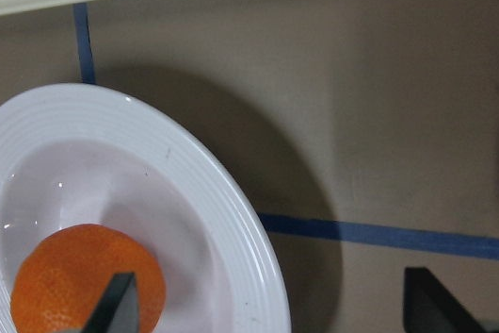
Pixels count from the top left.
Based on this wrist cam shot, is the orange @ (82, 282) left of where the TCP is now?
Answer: yes
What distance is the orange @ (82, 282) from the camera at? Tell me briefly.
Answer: It's about 20.3 cm away.
